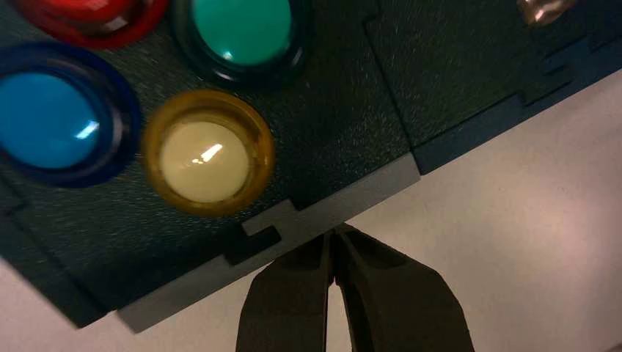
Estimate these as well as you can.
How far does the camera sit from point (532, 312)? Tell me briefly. In camera coordinates, point (532, 312) has a depth of 24.7 cm.
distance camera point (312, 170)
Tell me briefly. Point (312, 170) sits 9.6 cm from the camera.
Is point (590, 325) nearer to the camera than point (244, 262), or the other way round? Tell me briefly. Checking point (244, 262) against point (590, 325), the one with less depth is point (244, 262).
